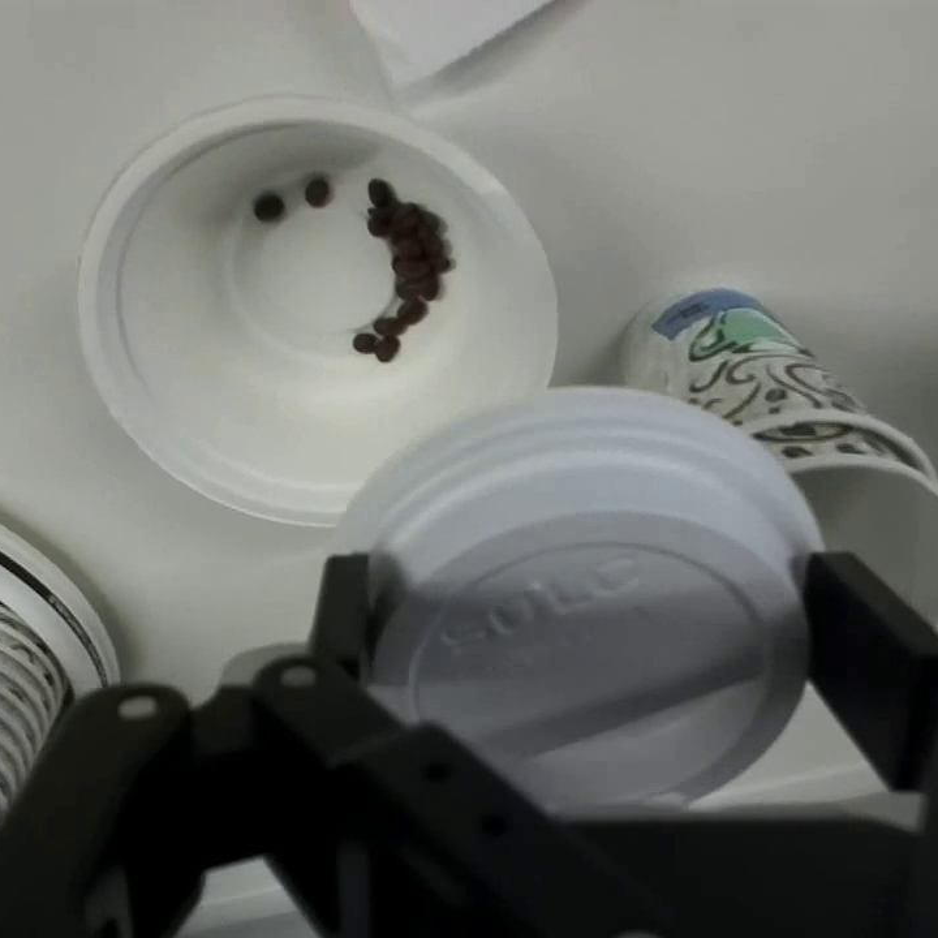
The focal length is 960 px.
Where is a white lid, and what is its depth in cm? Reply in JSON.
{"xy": [592, 560], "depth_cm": 15.0}
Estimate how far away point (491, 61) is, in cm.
30.6
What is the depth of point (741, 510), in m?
0.152
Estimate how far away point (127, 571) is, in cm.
44.7
